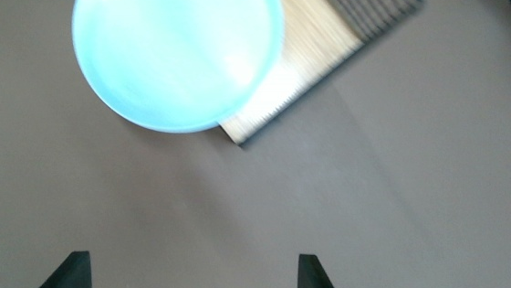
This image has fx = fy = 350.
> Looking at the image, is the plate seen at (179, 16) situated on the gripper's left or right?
Left.
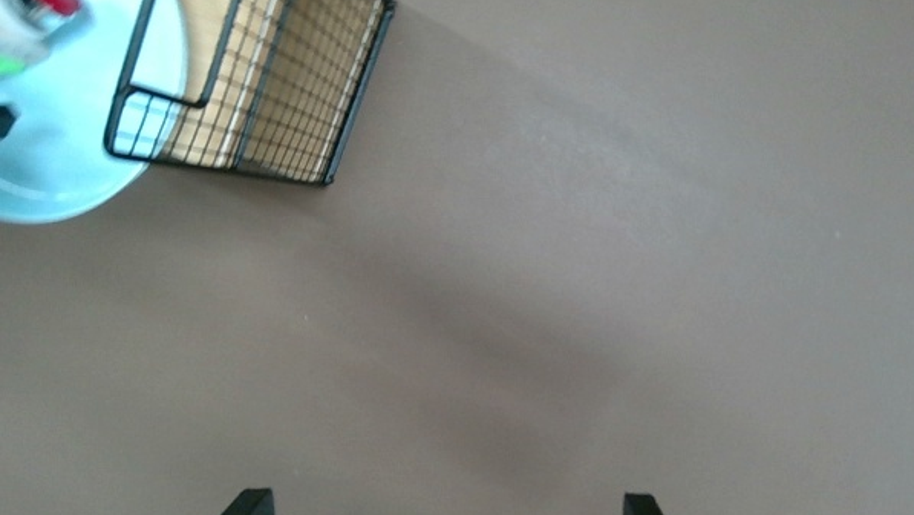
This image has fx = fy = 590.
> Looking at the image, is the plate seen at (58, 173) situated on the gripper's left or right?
Left.
